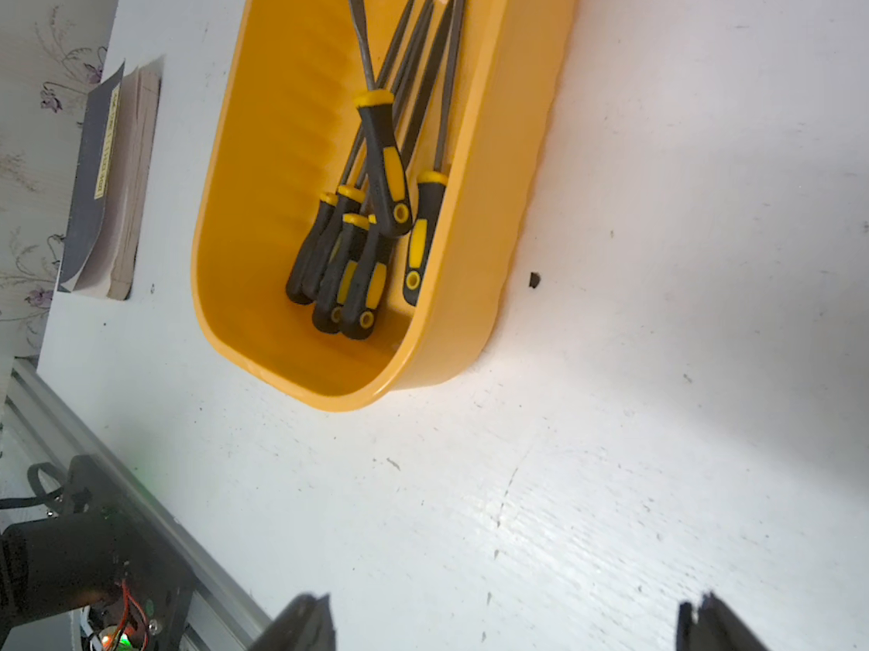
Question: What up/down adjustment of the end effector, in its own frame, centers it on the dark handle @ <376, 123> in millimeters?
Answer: Up by 59 millimetres.

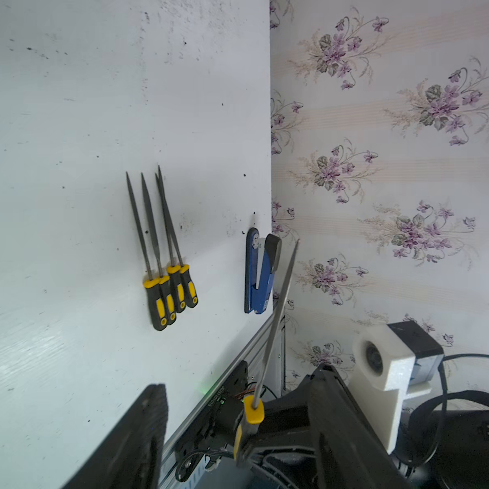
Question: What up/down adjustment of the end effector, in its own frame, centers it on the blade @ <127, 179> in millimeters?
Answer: Up by 13 millimetres.

